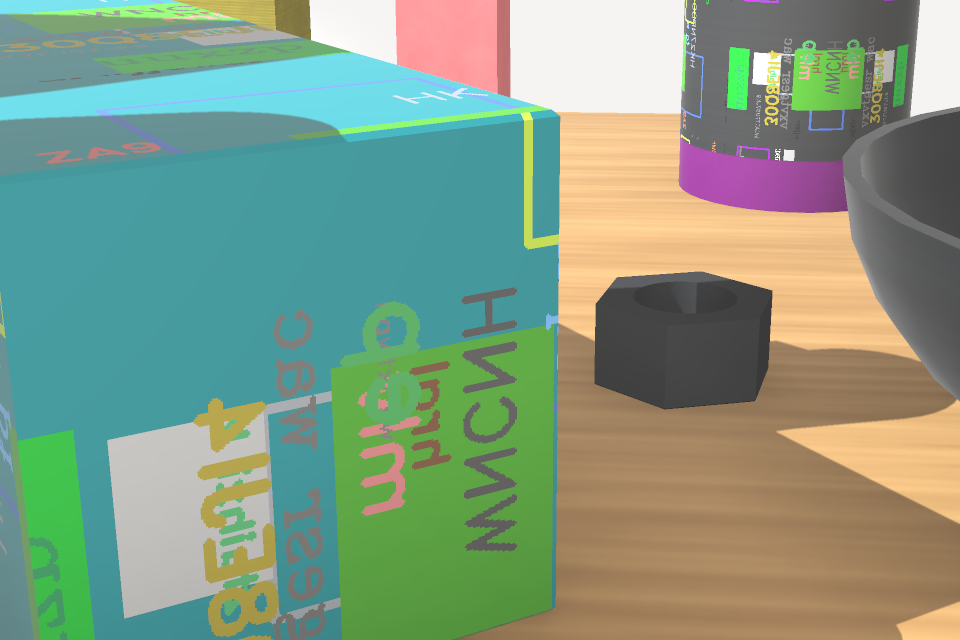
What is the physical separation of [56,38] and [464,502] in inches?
4.56

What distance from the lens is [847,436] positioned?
27.2 cm

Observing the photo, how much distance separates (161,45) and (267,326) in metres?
0.088

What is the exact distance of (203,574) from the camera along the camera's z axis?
18.1 cm

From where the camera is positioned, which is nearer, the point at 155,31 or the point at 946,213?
the point at 155,31

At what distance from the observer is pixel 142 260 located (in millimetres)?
166

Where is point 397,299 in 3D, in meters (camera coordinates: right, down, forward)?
(-0.010, -0.003, 0.185)

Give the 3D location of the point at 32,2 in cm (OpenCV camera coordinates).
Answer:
(-9.2, -6.5, 30.6)

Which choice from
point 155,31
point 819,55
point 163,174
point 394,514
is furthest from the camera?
point 819,55

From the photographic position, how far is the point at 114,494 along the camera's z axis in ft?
0.566

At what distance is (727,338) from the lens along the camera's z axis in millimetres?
282

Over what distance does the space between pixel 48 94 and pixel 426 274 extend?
0.060 meters

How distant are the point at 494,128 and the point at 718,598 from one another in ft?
0.257

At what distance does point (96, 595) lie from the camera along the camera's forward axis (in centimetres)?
17.5

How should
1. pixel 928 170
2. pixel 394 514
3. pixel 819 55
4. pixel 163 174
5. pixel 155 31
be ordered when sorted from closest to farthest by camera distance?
pixel 163 174 < pixel 394 514 < pixel 155 31 < pixel 928 170 < pixel 819 55

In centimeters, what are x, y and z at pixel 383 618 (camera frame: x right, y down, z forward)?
(-1.3, 4.0, 19.7)

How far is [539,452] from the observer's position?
20.3cm

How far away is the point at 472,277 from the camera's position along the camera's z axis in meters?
0.189

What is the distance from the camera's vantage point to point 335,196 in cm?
17.6

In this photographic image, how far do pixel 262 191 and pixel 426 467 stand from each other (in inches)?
1.76

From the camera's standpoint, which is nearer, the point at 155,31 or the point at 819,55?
the point at 155,31

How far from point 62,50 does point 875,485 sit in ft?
0.502

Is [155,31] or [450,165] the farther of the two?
[155,31]
